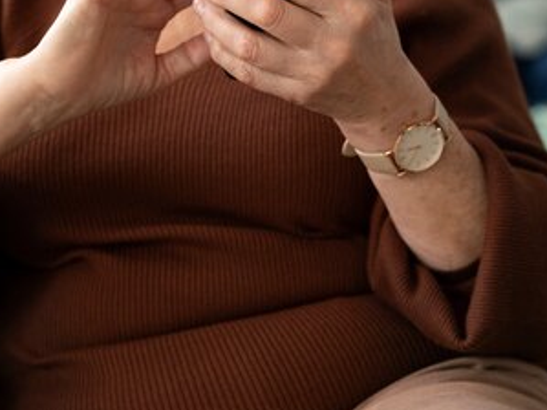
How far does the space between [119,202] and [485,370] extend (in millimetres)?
299

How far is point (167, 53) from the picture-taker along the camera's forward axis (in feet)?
3.68

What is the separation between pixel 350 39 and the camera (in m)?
1.00

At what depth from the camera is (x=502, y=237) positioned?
1.14m

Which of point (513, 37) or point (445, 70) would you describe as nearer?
point (445, 70)

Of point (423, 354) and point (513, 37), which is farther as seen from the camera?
point (513, 37)

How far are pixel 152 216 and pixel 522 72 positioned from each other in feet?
8.07

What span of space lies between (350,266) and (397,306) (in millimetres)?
62

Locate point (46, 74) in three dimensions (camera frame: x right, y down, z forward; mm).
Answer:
(-150, -87, 1073)

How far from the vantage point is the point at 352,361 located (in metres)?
1.18

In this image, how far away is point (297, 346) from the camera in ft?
3.85

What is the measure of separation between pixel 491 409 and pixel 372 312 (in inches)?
5.4

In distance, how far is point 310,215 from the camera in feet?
3.98

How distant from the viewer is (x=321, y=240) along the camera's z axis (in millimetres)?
1223

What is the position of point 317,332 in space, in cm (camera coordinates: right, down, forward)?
(3, 9, 118)

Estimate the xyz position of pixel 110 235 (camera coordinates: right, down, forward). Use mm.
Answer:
(-122, 23, 1220)

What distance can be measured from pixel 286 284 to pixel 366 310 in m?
0.06

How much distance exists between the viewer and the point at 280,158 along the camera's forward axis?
1.21 m

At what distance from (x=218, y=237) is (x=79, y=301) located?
0.38 feet

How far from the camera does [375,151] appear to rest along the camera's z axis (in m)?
1.09
